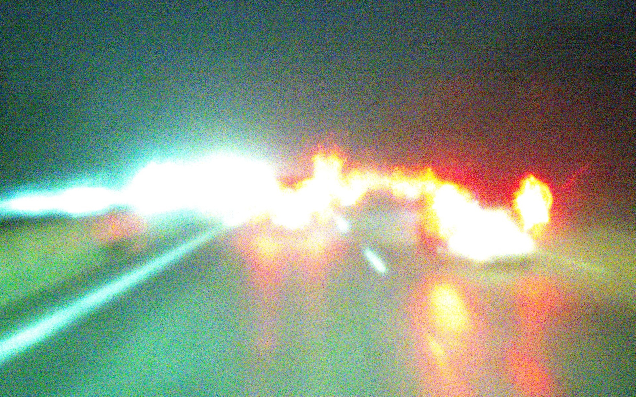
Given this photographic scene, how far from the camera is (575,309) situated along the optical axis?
44.3 ft

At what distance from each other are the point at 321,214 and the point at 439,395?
2127 centimetres

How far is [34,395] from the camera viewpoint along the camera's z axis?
7850 mm

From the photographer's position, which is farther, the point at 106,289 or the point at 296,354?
the point at 106,289

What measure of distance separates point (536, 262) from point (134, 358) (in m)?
9.99

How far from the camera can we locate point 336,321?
11.9m

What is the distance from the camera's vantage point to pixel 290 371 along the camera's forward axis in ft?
28.8

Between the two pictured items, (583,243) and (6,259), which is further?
(583,243)

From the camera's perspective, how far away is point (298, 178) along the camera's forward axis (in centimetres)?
2902

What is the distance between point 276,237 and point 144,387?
68.3ft

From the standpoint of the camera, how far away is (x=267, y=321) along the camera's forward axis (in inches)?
484

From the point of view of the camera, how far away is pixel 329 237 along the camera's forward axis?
95.7 ft

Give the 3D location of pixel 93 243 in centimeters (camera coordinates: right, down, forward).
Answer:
(-371, 82, 1896)

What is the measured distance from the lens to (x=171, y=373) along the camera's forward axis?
886 cm

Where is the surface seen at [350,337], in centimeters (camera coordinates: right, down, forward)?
(33, 137, 1089)

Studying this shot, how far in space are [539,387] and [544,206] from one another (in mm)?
10027

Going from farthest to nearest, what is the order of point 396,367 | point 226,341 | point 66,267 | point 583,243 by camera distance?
point 583,243 → point 66,267 → point 226,341 → point 396,367

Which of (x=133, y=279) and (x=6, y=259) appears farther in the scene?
(x=133, y=279)

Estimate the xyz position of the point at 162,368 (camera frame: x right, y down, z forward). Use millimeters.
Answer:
(-1227, 1381, 9078)

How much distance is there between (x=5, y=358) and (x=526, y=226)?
406 inches

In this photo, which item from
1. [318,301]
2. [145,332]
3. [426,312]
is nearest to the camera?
[145,332]

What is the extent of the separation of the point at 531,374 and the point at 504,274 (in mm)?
8927

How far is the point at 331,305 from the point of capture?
1362 cm
